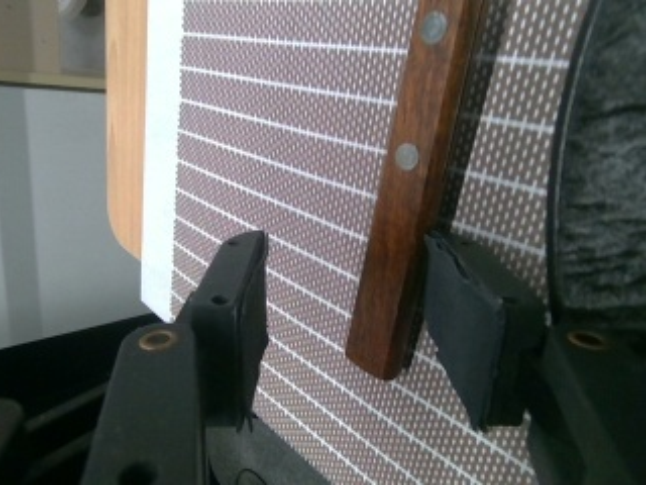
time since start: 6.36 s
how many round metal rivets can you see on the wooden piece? two
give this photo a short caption gripper closing in on a riveted wooden handle
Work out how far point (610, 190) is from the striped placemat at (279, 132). 102 mm.
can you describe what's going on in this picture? a black two-fingered gripper is reaching down around the end of a dark wooden handle with metal rivets. the handle lies on a woven brownish mat with white stripes, and there's a dark, textured object at the right edge. a light wood edge and some grey background show on the left.
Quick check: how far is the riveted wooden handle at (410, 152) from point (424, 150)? 3 mm.
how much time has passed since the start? 6.36 s
